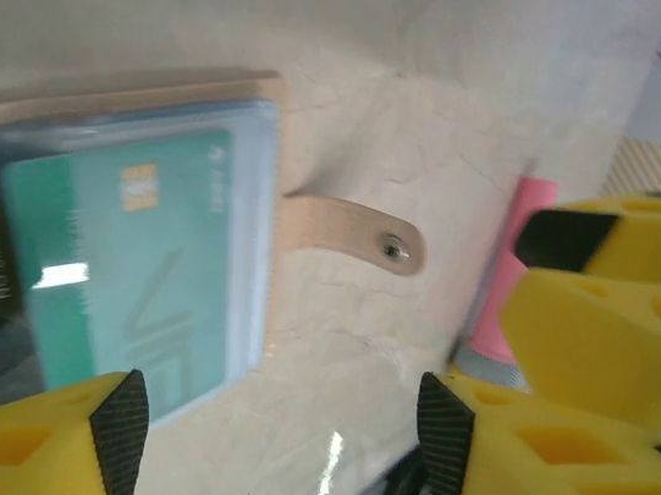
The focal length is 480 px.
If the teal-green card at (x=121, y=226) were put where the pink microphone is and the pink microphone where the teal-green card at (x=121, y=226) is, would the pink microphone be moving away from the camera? no
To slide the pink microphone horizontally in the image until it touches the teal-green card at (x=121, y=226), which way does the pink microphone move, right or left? left
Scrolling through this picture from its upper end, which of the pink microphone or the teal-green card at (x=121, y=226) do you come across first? the teal-green card
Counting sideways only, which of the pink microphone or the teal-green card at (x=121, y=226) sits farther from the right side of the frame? the teal-green card
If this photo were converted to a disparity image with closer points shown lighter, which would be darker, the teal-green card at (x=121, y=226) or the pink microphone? the pink microphone
